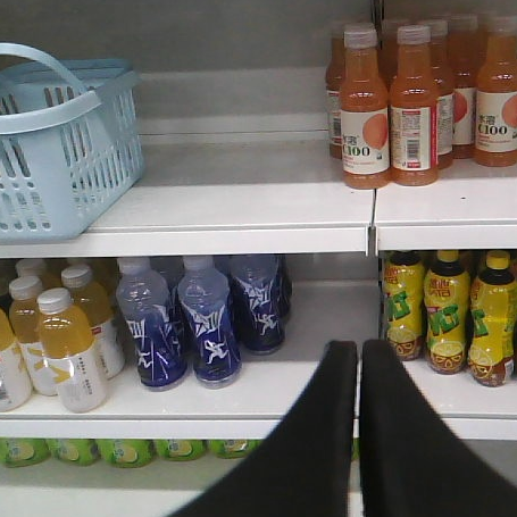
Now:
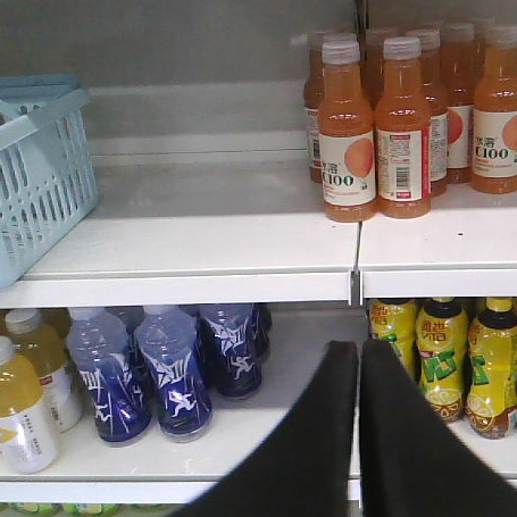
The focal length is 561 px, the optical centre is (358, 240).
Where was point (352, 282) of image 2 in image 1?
[369, 236]
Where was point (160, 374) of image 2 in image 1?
[198, 324]
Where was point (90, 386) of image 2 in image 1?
[135, 335]
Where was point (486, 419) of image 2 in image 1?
[486, 368]
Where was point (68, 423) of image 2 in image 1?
[113, 371]
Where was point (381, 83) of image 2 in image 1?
[395, 66]
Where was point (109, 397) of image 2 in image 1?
[152, 344]
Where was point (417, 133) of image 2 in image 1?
[426, 109]
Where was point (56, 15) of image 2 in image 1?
[104, 8]
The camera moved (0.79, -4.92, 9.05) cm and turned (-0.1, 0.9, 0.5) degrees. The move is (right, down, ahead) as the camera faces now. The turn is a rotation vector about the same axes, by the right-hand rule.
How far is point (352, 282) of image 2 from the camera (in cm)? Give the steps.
In image 1: (369, 236)
Lens distortion: small
With the camera's turn undone = (369, 236) rotated by (0.1, -0.9, -0.5) degrees = (360, 235)
Disparity in y = 235 - 282 = -47 px
Pixels from centre = 235 - 240 = -5 px
Depth = (focal length * move down - pixels from centre * move ahead) / disparity = (561 * (-4.92) - (-5) * 9.05) / (-47) = (-2760.12 - (-45.25)) / (-47) = -2714.87 / (-47) = 57.8 cm
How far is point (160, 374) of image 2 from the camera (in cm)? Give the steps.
In image 1: (198, 324)
Lens distortion: small
With the camera's turn undone = (198, 324) rotated by (0.1, -0.9, -0.5) degrees = (189, 325)
Disparity in y = 325 - 374 = -49 px
Pixels from centre = 325 - 240 = 85 px
Depth = (focal length * move down - pixels from centre * move ahead) / disparity = (561 * (-4.92) - 85 * 9.05) / (-49) = (-2760.12 - 769.25) / (-49) = -3529.37 / (-49) = 72.0 cm
